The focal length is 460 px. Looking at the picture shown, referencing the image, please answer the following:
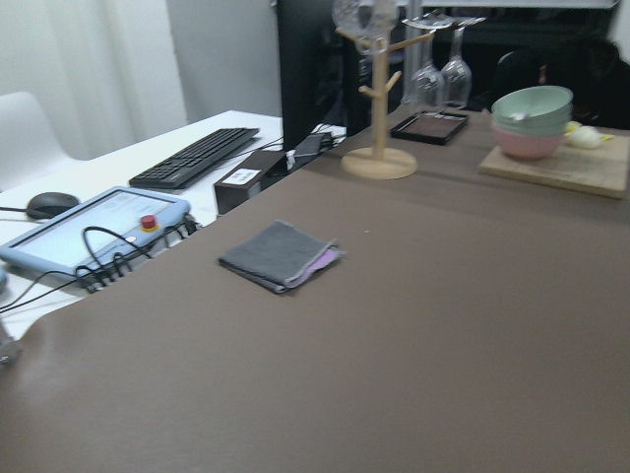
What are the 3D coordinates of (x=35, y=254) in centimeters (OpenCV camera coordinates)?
(-47.6, 2.6, 77.8)

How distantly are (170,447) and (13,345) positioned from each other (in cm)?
22.3

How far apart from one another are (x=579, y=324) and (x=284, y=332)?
12.61 inches

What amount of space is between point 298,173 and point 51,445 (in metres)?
0.611

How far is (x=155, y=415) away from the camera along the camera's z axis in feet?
1.338

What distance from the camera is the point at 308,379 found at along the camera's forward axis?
1.439ft

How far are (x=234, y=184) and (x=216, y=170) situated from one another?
0.254m

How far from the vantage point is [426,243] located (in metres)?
0.649

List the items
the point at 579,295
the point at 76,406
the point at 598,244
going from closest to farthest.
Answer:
the point at 76,406, the point at 579,295, the point at 598,244

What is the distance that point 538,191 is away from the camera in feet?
2.596

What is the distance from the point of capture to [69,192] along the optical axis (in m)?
1.074

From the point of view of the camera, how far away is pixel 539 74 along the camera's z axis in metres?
1.331

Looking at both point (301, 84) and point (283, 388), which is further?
point (301, 84)

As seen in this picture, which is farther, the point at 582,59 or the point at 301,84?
the point at 582,59

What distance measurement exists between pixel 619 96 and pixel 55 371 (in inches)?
58.11

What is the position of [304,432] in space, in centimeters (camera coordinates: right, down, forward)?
(-0.9, 16.4, 38.9)

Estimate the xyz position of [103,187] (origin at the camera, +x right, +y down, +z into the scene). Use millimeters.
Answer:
(-503, -122, 1088)

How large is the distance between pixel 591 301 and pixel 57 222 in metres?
0.888

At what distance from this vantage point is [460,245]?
64.4 cm

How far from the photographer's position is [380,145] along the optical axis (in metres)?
0.891

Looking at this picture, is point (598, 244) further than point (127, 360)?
Yes

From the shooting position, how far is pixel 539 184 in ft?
2.675

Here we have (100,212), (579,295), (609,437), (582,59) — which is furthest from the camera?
(582,59)
